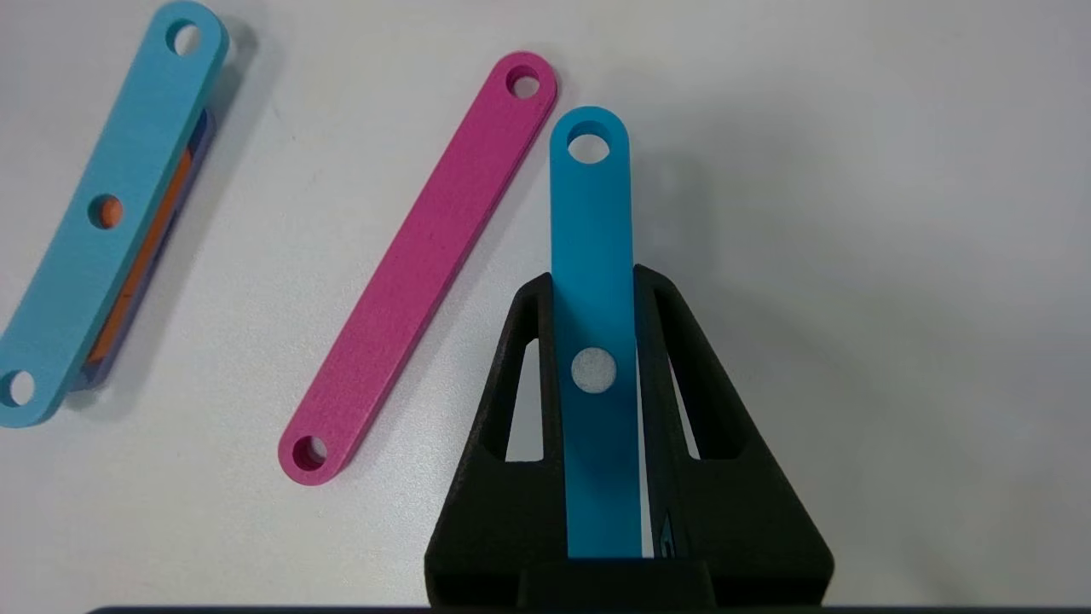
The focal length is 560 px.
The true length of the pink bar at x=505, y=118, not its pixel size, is 12.7 centimetres.
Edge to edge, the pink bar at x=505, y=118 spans 1.9 centimetres.
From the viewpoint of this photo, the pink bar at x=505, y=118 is 14.6 centimetres away.
